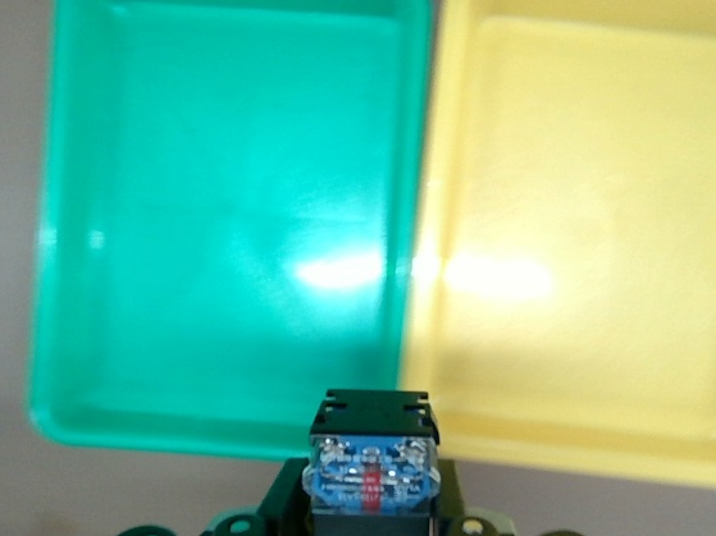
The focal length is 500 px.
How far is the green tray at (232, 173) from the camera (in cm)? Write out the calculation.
True span ≈ 24.9 cm
Opposite edges: (42, 207), (411, 234)
Span in the image = sqrt((411 - 42)^2 + (234 - 207)^2) = 370 px
Distance = focal length * true span / span in the image = 500 * 24.9 / 370 = 33.6 cm
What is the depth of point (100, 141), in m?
0.352
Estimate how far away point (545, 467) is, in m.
0.353
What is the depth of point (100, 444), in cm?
33.1
